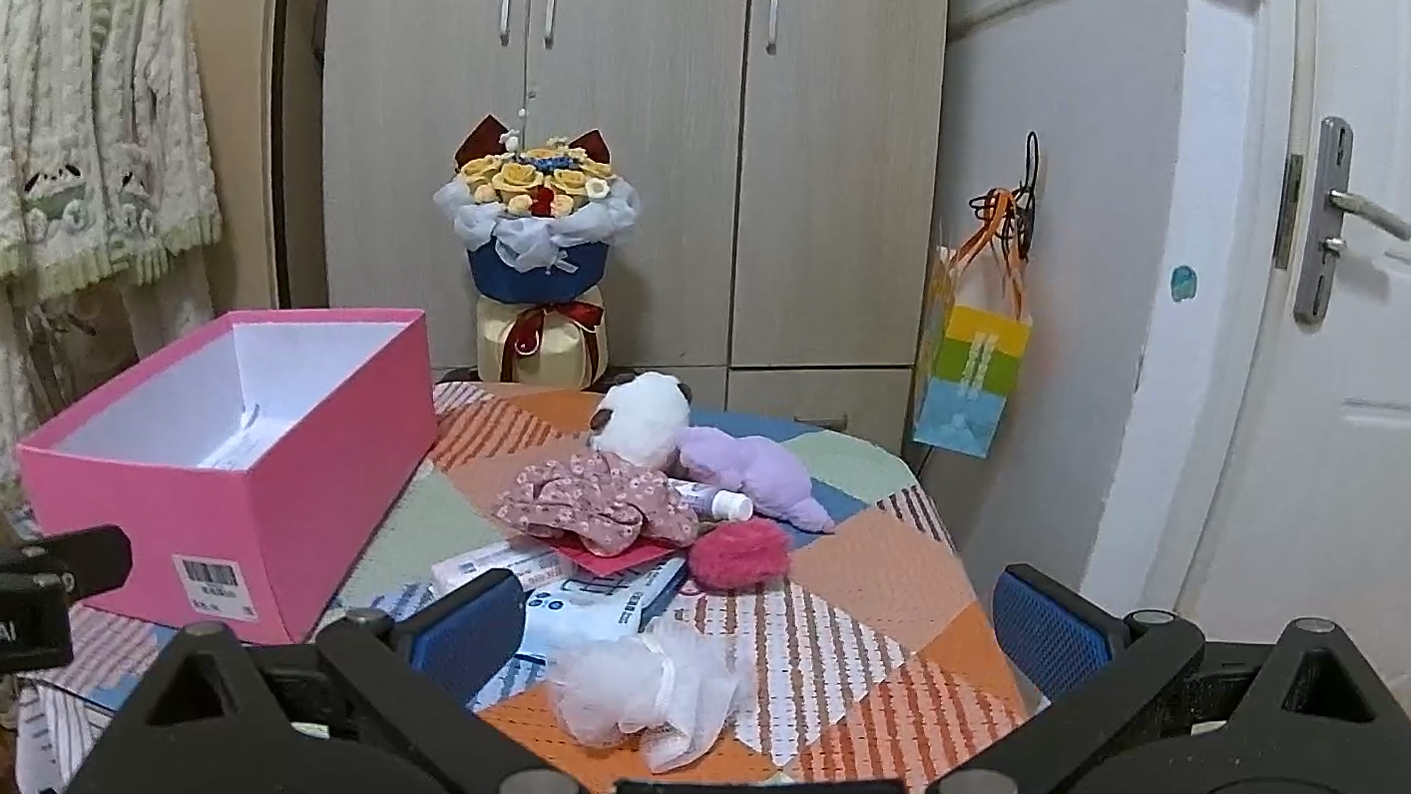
> If a camera's view just spans the flower bouquet, would the red pompom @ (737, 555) at that same distance fit inside it too? Return JSON.
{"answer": "yes"}
> Sweeping a ruler's edge top-to-bottom across the picture, which object does it meet first, the purple plush or the flower bouquet? Return JSON.
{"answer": "the flower bouquet"}
> Suppose the image is a map with north at the bottom. Is the flower bouquet north of the purple plush? Return JSON.
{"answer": "no"}
> With only leftward moves allowed in the camera's view, which of the flower bouquet or the purple plush should be moved to close the gap between them? Return JSON.
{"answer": "the purple plush"}
> From the camera's view, the purple plush is not on which side of the flower bouquet: left or right? Return JSON.
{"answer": "left"}
> If both were moved onto an empty tray, which would take up less of its surface, the flower bouquet or the red pompom? Return JSON.
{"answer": "the red pompom"}
